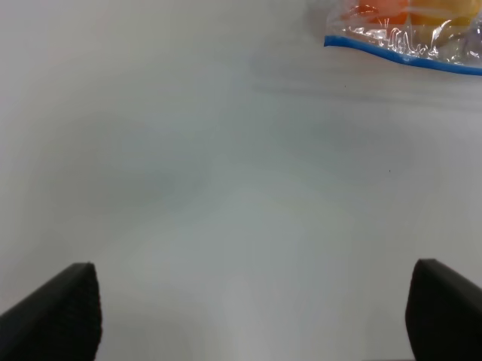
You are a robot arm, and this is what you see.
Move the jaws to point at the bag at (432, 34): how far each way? Right 0.19 m, then up 0.03 m.
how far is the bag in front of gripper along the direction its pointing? 0.40 m.
